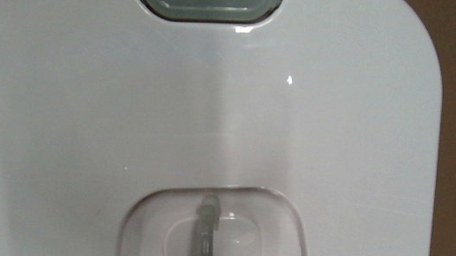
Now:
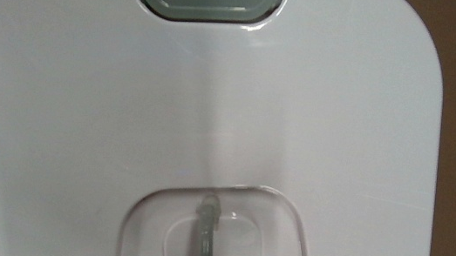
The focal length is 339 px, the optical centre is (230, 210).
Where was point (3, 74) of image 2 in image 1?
[0, 83]
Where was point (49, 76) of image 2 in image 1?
[42, 84]
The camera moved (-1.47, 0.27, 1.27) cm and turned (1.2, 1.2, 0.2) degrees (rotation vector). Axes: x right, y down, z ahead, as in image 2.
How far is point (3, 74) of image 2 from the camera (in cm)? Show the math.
In image 1: (0, 83)
Lens distortion: small
Without the rotation = (0, 83) rotated by (-1.2, -1.2, -0.2) degrees = (-9, 90)
Parallax in y = 90 - 74 = 16 px
Pixels from centre = 90 - 210 = -120 px
Depth = (focal length × move down - pixels from centre × move ahead) / parallax = (339 × 0.27 - (-120) × 1.27) / 16 = (91.53 - (-152.4)) / 16 = 243.93 / 16 = 15.2 cm
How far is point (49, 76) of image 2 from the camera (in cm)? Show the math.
In image 1: (42, 84)
Lens distortion: small
Without the rotation = (42, 84) rotated by (-1.2, -1.2, -0.2) degrees = (34, 91)
Parallax in x = 34 - 49 = -15 px
Pixels from centre = 34 - 230 = -196 px
Depth = (focal length × move right - pixels from centre × move ahead) / parallax = (339 × (-1.47) - (-196) × 1.27) / (-15) = (-498.33 - (-248.92)) / (-15) = -249.41 / (-15) = 16.6 cm
